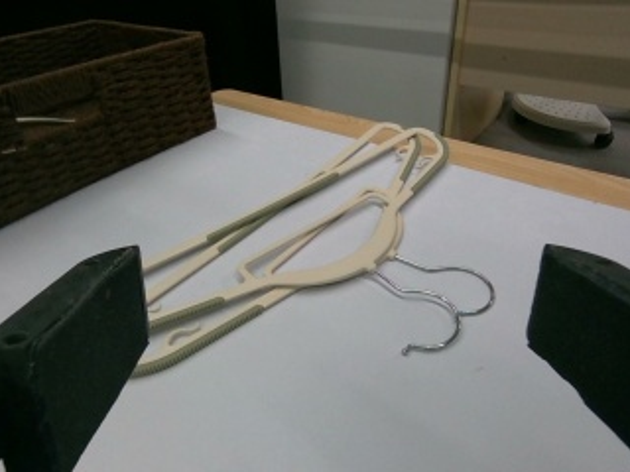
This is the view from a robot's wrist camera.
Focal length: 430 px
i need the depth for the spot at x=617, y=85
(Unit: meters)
Depth: 1.209 m.
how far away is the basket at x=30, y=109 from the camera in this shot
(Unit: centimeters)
Maybe 38.9 cm.
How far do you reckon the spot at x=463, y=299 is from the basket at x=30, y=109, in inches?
About 16.3 in.
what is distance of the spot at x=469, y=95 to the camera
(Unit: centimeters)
Looks like 158.6 cm.
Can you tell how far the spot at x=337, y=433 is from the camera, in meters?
Depth: 0.228 m.
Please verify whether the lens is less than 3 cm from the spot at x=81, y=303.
no
